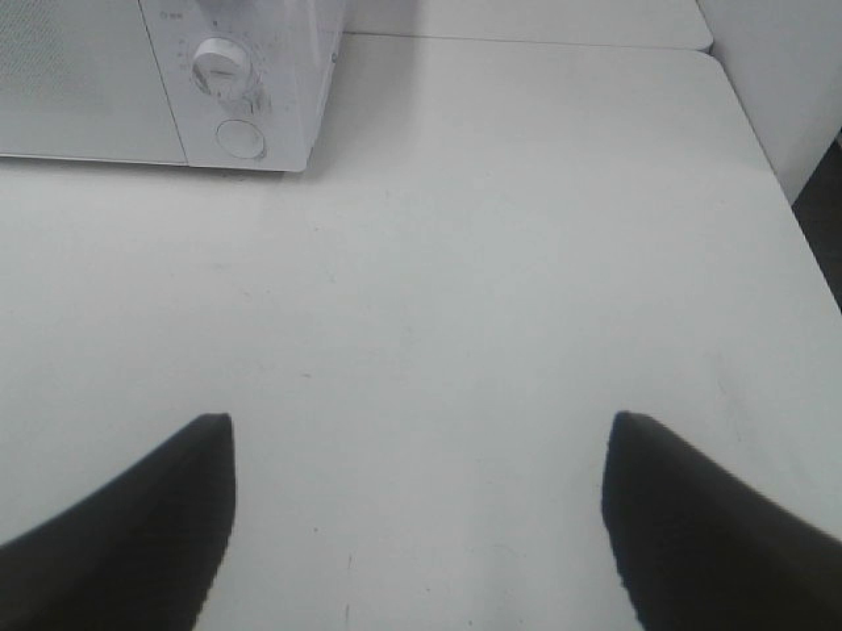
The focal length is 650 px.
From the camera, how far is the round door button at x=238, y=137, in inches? About 19.5in
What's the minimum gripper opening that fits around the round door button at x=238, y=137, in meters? About 0.035m
